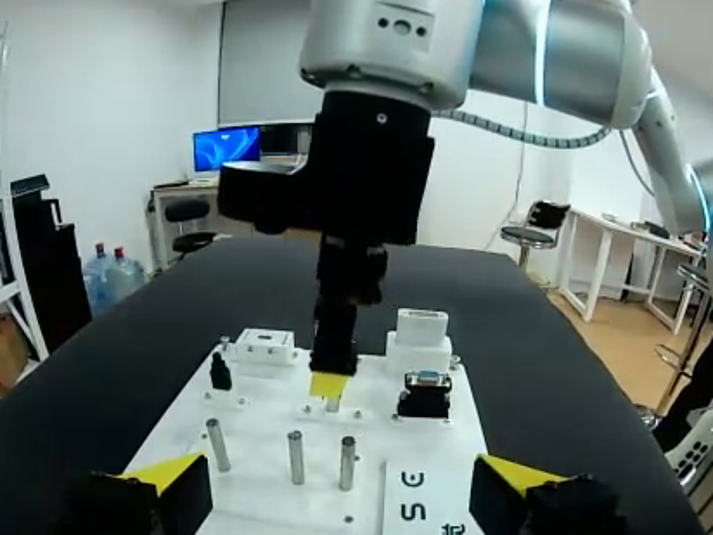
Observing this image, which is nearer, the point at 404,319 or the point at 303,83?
the point at 404,319

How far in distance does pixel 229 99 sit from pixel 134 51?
1217 mm

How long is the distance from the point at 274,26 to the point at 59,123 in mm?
2200

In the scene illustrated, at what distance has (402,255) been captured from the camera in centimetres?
75.0

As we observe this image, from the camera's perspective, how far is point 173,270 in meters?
0.616

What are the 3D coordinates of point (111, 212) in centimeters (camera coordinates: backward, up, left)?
(-204.7, 44.0, 162.7)

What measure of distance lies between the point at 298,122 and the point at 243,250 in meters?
2.720

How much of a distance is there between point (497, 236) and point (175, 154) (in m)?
2.864

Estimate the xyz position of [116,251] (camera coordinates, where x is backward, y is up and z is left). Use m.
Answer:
(-1.717, 0.136, 1.320)

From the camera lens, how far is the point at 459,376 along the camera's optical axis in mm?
326

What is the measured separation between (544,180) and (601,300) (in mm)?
1312

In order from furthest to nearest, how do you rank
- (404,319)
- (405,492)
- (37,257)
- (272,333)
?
1. (37,257)
2. (272,333)
3. (404,319)
4. (405,492)

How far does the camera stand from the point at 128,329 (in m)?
0.395

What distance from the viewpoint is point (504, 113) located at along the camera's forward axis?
286.9 centimetres

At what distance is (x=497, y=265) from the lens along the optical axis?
2.412 ft

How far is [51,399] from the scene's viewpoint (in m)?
0.246

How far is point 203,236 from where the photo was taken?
6.828ft

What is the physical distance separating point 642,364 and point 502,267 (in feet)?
7.199

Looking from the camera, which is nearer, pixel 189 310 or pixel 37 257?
pixel 189 310

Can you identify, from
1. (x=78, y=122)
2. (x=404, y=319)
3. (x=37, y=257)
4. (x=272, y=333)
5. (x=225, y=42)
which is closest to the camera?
(x=404, y=319)

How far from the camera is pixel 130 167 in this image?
7.151 feet

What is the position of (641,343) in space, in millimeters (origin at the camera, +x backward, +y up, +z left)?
(-2214, -489, -2284)

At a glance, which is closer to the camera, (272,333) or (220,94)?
(272,333)
